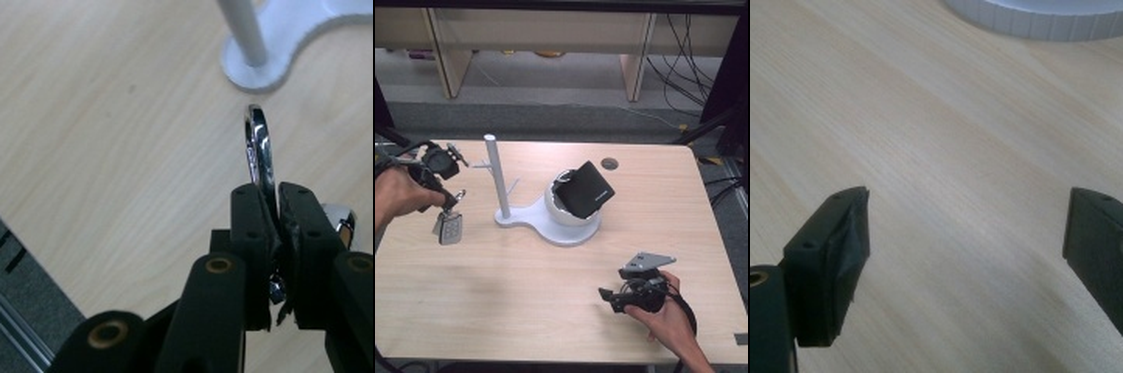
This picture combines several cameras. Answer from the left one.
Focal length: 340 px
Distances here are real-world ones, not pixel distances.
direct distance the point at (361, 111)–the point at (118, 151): 21.6 centimeters
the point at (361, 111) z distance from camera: 25.6 centimeters
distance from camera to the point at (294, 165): 27.3 centimeters
